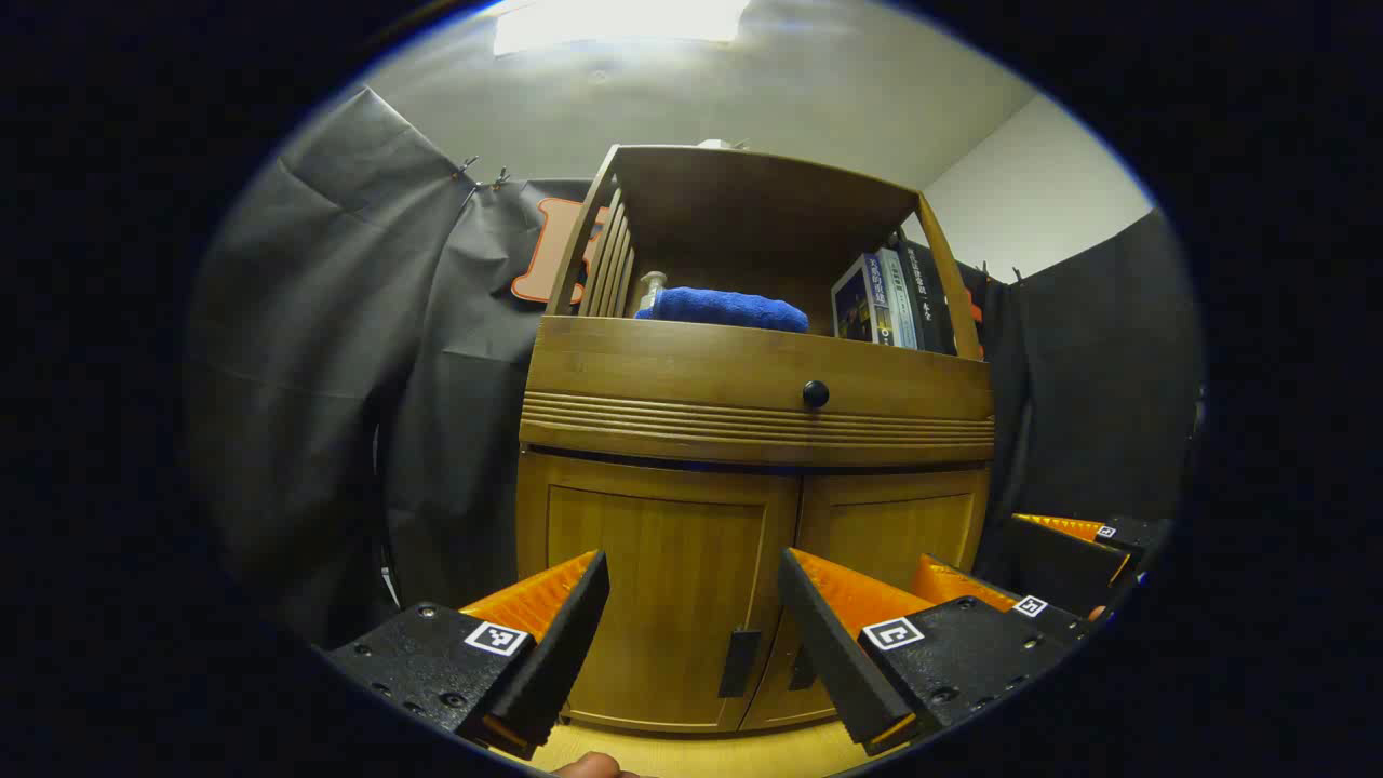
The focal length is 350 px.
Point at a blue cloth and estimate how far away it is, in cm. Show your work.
Pixel: (703, 306)
Edge pixels: (655, 302), (805, 315)
Apparent span = sqrt((805 - 655)**2 + (315 - 302)**2) = 151 px
Actual span ~ 16.8 cm
Distance = focal length * actual span / apparent span = 350 * 16.8 / 151 = 38.9 cm
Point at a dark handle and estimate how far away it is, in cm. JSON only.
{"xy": [741, 652], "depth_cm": 25.6}
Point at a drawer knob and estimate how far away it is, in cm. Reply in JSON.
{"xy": [814, 392], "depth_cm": 29.7}
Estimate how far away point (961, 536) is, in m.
0.30
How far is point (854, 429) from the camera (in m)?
0.30
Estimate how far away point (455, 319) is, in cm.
60.4
